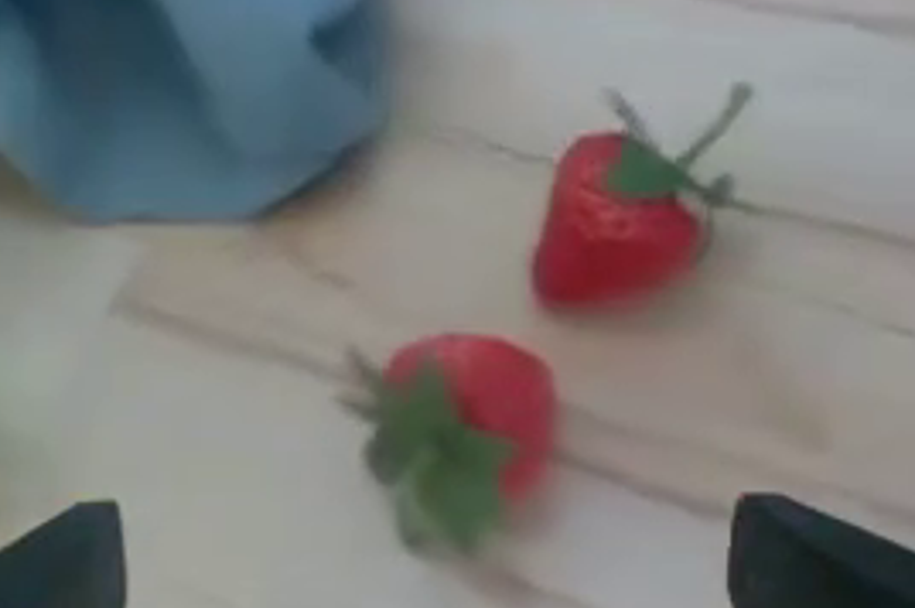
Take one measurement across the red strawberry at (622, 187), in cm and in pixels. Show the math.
True span: about 3.1 cm
Edge pixels: (556, 170), (711, 212)
Span in pixels = sqrt((711 - 556)^2 + (212 - 170)^2) = 161 px
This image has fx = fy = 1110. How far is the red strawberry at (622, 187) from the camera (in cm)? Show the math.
Depth = focal length * true span / span in pixels = 1110 * 3.1 / 161 = 21.4 cm
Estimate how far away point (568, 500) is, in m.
0.206
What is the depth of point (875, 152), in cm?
23.5
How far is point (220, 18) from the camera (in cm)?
25.4
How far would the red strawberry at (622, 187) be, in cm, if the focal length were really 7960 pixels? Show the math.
Depth = focal length * true span / span in pixels = 7960 * 3.1 / 161 = 153.3 cm
